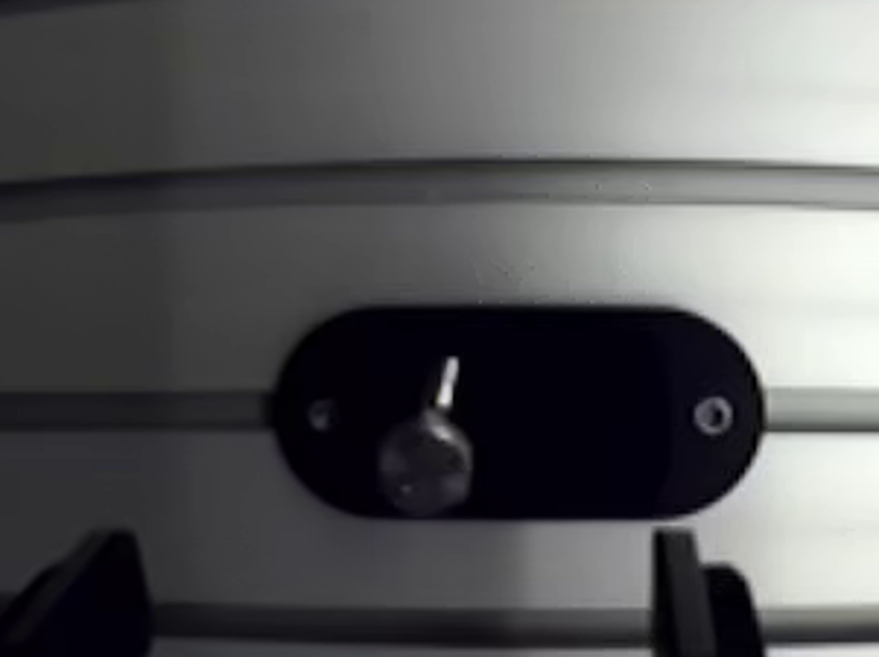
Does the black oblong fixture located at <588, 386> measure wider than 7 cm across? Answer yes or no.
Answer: No
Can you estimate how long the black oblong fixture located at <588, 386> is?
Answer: I make the black oblong fixture located at <588, 386> about 10.5 cm.
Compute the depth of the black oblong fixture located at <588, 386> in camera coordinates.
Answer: Looks like 23.2 cm.
